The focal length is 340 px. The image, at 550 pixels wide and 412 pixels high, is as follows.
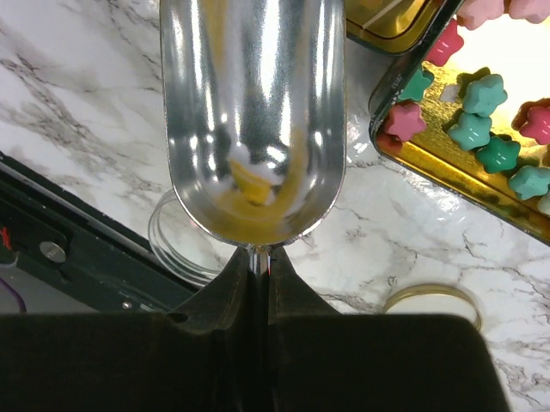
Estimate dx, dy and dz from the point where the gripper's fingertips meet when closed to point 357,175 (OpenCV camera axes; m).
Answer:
(0.065, -0.043, 0.100)

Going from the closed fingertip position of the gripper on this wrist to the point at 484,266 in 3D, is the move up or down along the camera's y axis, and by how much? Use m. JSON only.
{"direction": "down", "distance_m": 0.028}

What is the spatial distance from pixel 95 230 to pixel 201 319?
323mm

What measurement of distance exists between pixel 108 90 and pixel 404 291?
0.29 m

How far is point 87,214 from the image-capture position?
1.087 feet

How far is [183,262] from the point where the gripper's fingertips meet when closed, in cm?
21.6

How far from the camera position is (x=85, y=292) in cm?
40.4

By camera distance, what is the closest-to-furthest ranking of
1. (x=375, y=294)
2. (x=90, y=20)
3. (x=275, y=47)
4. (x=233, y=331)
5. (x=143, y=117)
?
(x=233, y=331) < (x=275, y=47) < (x=90, y=20) < (x=143, y=117) < (x=375, y=294)

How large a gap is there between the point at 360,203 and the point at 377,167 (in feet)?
0.11

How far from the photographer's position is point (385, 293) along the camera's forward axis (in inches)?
12.21

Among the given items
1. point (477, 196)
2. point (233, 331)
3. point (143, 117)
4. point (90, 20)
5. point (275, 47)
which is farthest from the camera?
point (143, 117)

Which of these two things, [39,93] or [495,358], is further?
[495,358]

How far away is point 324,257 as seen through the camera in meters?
0.30

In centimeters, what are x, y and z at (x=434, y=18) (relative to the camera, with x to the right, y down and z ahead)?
(8.2, -9.9, 17.3)

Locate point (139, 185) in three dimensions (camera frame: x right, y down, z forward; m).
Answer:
(-0.121, -0.019, 0.296)

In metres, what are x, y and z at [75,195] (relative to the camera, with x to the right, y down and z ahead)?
(-0.193, -0.012, 0.319)

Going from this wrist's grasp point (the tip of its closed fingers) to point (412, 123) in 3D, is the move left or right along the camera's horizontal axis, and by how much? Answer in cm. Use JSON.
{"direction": "right", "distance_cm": 8.4}

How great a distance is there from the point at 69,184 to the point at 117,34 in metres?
0.16

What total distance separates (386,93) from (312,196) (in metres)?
0.10

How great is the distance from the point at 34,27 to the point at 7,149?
12.7 cm

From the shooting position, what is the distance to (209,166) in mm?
113

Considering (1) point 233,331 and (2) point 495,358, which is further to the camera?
(2) point 495,358

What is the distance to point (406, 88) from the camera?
191mm

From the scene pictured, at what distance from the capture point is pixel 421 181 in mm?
242

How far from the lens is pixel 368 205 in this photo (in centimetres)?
26.1

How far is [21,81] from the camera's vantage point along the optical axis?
0.26 m

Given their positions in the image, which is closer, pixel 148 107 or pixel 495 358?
pixel 148 107
